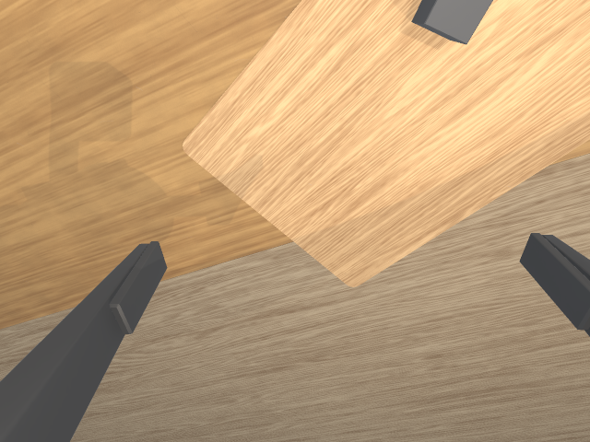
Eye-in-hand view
How far away from the viewer does the cube sit in meters? -> 0.252 metres
Report the depth value at the surface at (336, 245). (in meters) -> 0.424 metres
Quick one: lateral offset from the jaws to the surface at (58, 144) in meters? -> Left by 0.277 metres
What's the fingertip-to-target distance if the target is the surface at (182, 152) in meters? -> 0.316 metres
How much more forward travel do the fingers need to be level with the surface at (58, 144) in meters? -> 0.274 metres
